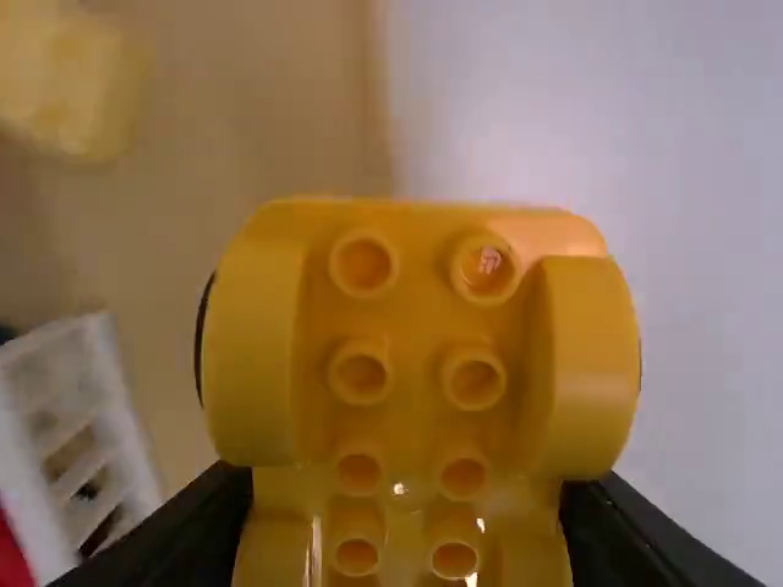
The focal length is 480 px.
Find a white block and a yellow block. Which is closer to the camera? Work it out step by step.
White block: pixel (93, 402), depth ≈ 15.2 cm
Yellow block: pixel (417, 306), depth ≈ 6.4 cm
Comparison: 6.4 < 15.2
Closer to the camera: yellow block
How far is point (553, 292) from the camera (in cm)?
6.1
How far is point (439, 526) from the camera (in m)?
0.07
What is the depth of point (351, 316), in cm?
6.4
